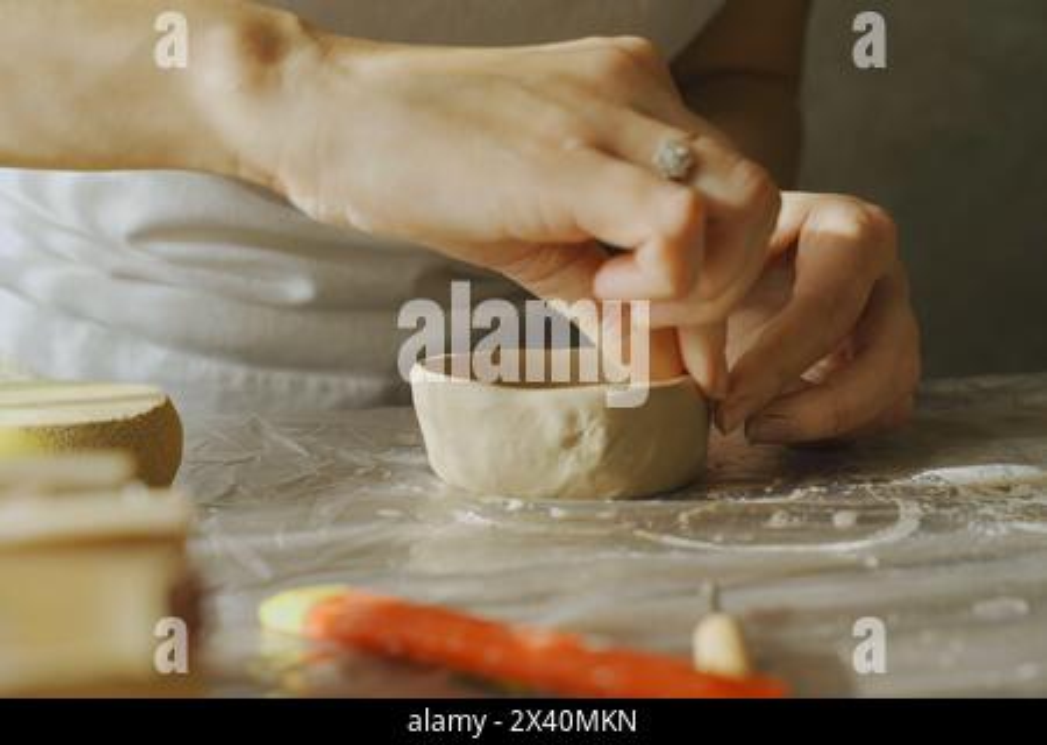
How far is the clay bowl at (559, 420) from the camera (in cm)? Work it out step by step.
Edges: (416, 420), (709, 444)
Real size ≈ 10.3 cm
Size in the image = √((709 - 416)² + (444 - 420)²) = 294 px
Focal length ≈ 2320 px
Distance from the camera = focal length × real size / size in the image = 2320 × 10.3 / 294 = 81.3 cm
